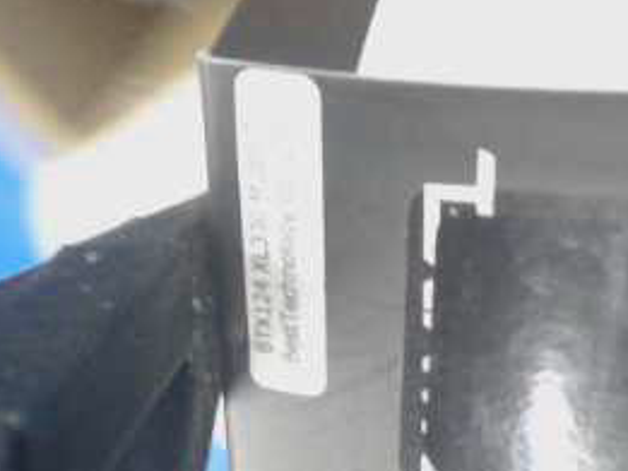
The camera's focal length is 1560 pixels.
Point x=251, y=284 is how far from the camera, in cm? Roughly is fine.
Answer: I'd estimate 14 cm.
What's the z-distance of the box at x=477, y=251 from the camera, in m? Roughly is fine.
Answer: Its depth is about 0.13 m.
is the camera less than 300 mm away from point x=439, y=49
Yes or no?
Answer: yes
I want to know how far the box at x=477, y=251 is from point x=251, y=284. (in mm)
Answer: 21 mm or so.
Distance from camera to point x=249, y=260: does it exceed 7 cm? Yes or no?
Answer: yes
